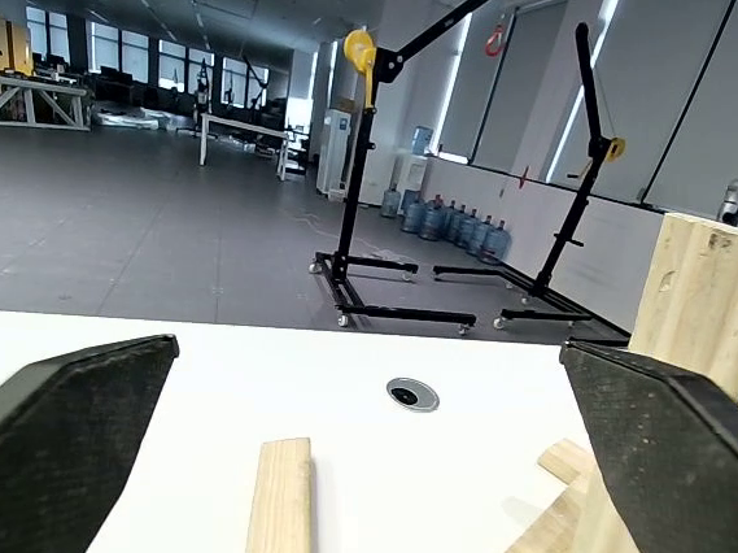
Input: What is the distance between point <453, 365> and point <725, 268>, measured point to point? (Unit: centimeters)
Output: Roughly 36.2 centimeters.
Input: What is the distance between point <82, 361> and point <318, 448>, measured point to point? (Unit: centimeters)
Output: Roughly 26.6 centimeters.
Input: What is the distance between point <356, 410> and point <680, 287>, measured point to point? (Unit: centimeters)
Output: Roughly 27.8 centimeters.
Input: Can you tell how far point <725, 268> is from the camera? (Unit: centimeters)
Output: Roughly 13.9 centimeters.
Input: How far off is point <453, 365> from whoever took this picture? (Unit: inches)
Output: Roughly 18.9 inches.
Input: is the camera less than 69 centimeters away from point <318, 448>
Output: Yes.
